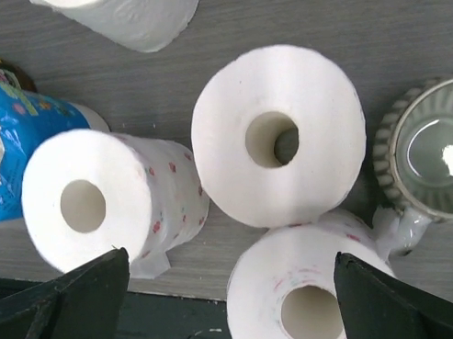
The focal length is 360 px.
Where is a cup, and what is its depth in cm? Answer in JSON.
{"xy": [451, 146], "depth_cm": 27.7}
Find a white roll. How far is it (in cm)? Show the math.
Pixel: (276, 89)
Endpoints: (264, 48), (293, 223)
Size in the image = √((293 - 264)² + (223 - 48)²) = 177 px
True size ≈ 10.8 cm
Distance = focal length × true size / size in the image = 360 × 10.8 / 177 = 22.0 cm
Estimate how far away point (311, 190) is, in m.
0.219
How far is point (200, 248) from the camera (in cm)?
35.6
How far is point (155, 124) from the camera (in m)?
0.350
